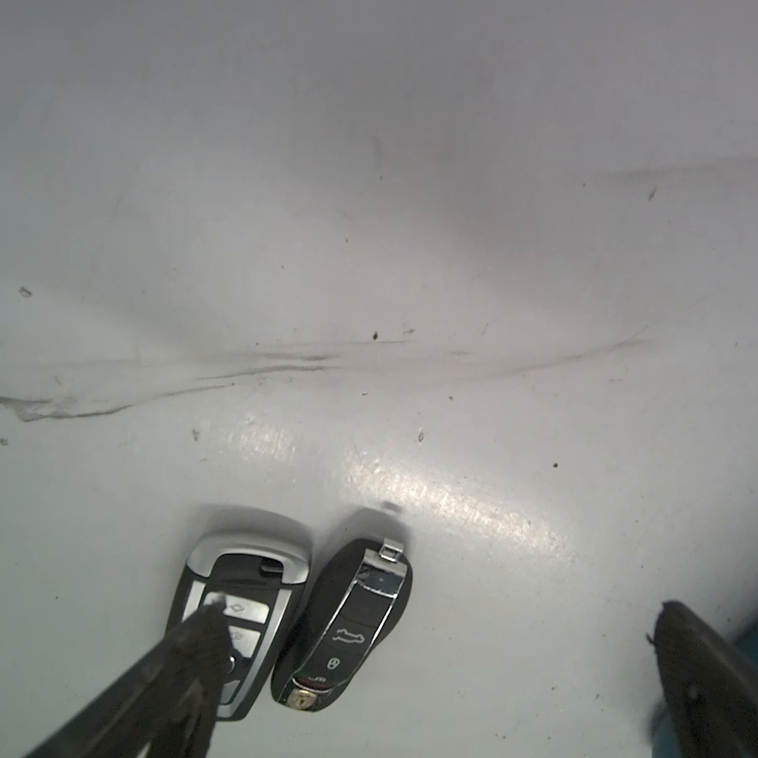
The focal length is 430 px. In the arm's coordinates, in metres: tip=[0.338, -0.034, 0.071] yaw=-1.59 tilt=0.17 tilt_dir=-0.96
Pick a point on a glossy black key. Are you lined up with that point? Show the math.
Glossy black key: pixel (351, 617)
Spot straight below the gripper: (404, 469)
Error right in the image ≈ -0.021 m
Error up in the image ≈ -0.042 m
Image right, in the arm's axes = (cos(yaw), sin(yaw)) = (cos(-1.59), sin(-1.59)) = (-0.019, -1.000)
Image up, in the arm's axes = (-sin(yaw), cos(yaw)) = (1.000, -0.019)
Move = error right × image right + error up × image up = -0.021 × (-0.019, -1.000) + (-0.042) × (1.000, -0.019) = (-0.042, 0.022) m
Goal = tip + move = (0.338, -0.034) + (-0.042, 0.022) = (0.296, -0.012) m
Distance to move = √((-0.042)² + 0.022²) = 0.047 m
Lined up (within 0.02 m)? 0.047 ≥ 0.02, so no
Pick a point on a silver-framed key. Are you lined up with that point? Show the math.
Silver-framed key: pixel (253, 576)
Spot straight below the gripper: (404, 469)
Error right in the image ≈ -0.052 m
Error up in the image ≈ -0.028 m
Image right, in the arm's axes = (cos(yaw), sin(yaw)) = (cos(-1.59), sin(-1.59)) = (-0.019, -1.000)
Image up, in the arm's axes = (-sin(yaw), cos(yaw)) = (1.000, -0.019)
Move = error right × image right + error up × image up = -0.052 × (-0.019, -1.000) + (-0.028) × (1.000, -0.019) = (-0.027, 0.053) m
Goal = tip + move = (0.338, -0.034) + (-0.027, 0.053) = (0.311, 0.019) m
Distance to move = √((-0.027)² + 0.053²) = 0.059 m
Lined up (within 0.02 m)? 0.059 ≥ 0.02, so no
